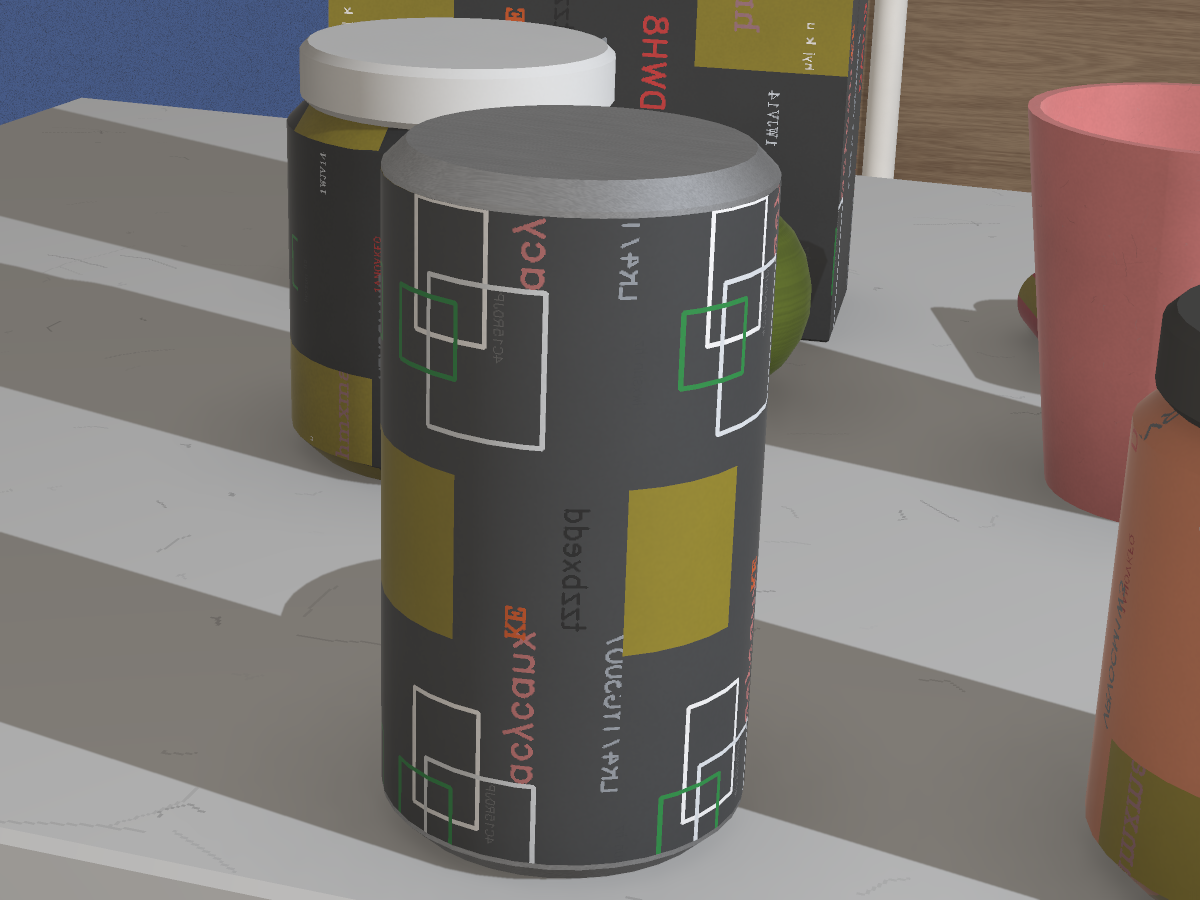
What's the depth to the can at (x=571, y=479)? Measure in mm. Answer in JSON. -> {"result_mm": 347}
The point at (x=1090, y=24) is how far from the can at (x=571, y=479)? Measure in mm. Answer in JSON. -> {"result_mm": 1607}
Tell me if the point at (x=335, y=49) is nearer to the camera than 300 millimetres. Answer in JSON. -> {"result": false}
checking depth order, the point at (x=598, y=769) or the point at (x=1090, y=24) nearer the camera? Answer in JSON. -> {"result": "point at (x=598, y=769)"}
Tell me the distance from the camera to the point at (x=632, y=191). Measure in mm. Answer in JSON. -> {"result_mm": 334}
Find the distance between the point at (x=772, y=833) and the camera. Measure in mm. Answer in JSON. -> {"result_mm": 393}
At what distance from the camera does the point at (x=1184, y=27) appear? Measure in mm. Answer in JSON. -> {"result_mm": 1839}
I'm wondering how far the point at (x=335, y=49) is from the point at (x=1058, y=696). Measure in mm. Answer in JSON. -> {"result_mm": 231}
